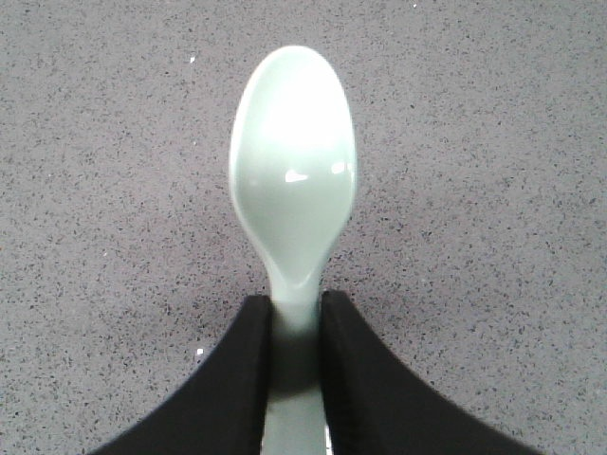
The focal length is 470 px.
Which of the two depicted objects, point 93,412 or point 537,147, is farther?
point 537,147

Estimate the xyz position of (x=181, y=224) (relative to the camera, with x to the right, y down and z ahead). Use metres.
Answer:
(-0.085, 0.013, 0.354)

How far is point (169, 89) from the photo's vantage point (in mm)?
390

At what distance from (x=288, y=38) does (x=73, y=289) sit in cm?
26.5

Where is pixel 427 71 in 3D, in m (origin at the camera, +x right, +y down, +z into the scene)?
(0.112, -0.114, 0.395)

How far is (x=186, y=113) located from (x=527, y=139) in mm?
274

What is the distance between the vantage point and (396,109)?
38.4 centimetres

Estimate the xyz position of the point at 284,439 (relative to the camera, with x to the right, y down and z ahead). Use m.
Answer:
(-0.002, 0.057, 0.115)

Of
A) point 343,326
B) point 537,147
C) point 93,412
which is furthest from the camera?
point 537,147

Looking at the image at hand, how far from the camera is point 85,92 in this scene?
1.277 feet

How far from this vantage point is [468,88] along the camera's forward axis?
389 millimetres

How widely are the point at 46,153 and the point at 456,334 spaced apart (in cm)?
33.8

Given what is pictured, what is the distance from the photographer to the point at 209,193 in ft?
1.188

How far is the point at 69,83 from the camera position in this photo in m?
0.392

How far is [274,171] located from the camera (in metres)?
0.115

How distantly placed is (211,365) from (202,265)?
0.267 metres

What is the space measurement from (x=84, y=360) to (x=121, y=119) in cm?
18.6

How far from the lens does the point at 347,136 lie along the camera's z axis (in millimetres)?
117

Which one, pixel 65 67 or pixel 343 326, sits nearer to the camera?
pixel 343 326

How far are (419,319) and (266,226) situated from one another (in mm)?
249

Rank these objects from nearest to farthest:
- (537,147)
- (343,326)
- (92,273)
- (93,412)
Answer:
1. (343,326)
2. (93,412)
3. (92,273)
4. (537,147)

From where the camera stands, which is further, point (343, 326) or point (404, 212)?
point (404, 212)

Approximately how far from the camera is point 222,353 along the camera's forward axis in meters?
0.087
